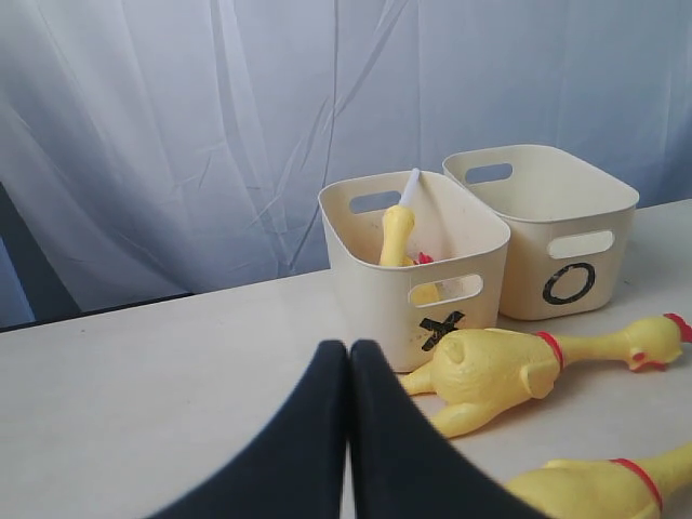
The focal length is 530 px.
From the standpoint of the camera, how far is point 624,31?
0.882 metres

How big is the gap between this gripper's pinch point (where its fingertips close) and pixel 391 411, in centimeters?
3.5

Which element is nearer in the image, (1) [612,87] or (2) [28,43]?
(2) [28,43]

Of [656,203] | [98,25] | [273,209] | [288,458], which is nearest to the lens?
[288,458]

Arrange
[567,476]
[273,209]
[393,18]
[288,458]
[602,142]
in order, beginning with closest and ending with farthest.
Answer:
[288,458]
[567,476]
[393,18]
[273,209]
[602,142]

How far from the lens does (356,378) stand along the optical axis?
0.319ft

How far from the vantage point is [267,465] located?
2.76 inches

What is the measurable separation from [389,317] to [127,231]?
58.5cm

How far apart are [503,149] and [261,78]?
0.375 metres

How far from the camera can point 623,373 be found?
0.569 metres

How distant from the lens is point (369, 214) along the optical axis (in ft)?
2.444

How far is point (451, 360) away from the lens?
50.3 cm

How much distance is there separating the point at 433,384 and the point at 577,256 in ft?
0.754

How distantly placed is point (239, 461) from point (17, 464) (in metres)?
0.563

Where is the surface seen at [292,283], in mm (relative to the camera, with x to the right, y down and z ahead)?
(-75, 70, 766)

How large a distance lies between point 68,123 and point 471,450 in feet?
2.282

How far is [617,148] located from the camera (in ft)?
3.242

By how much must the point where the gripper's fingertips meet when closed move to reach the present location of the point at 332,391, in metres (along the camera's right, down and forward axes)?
(-0.004, -0.005, -0.028)

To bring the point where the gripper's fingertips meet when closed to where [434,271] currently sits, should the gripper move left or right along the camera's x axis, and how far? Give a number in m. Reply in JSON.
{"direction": "right", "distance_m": 0.084}

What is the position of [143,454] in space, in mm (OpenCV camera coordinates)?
(-192, 209, 513)

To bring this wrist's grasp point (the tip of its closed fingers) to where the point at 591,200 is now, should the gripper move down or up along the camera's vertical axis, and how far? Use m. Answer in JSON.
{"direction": "up", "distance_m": 0.078}

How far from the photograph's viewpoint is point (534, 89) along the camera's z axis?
35.07 inches

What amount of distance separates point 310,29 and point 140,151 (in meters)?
0.315

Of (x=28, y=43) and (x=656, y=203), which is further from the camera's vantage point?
(x=656, y=203)

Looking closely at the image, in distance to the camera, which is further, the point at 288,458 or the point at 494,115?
the point at 494,115

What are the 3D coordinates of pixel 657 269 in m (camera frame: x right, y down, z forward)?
(0.436, 0.048, 0.750)

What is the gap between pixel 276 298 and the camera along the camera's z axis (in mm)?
734
